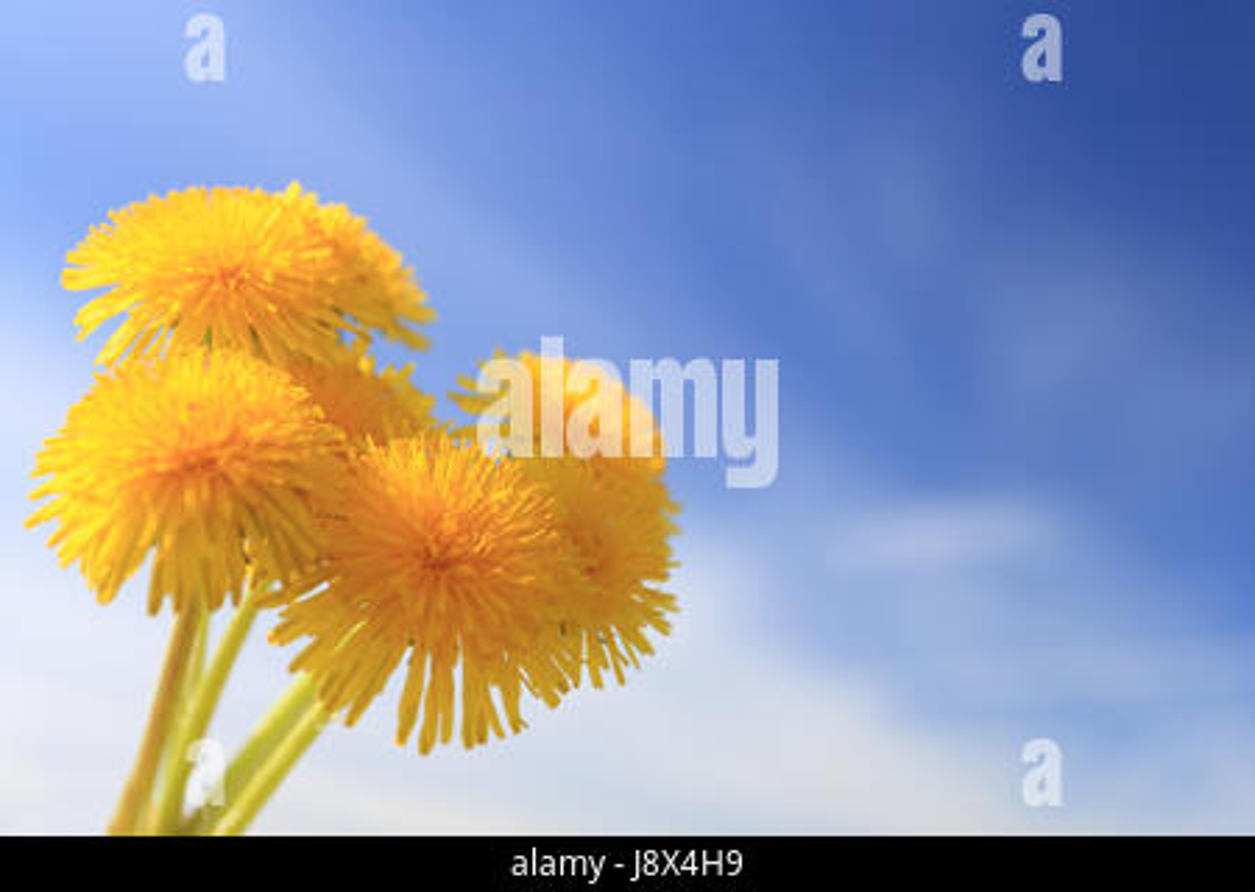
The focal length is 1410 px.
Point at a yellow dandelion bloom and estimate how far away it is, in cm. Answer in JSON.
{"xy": [241, 277], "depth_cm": 19.7}
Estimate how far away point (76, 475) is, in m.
0.17
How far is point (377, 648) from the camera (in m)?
0.17
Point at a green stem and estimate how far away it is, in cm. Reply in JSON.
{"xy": [202, 714], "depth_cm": 19.3}
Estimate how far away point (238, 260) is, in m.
0.20
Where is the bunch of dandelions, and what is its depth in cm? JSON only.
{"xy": [324, 497], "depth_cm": 17.5}
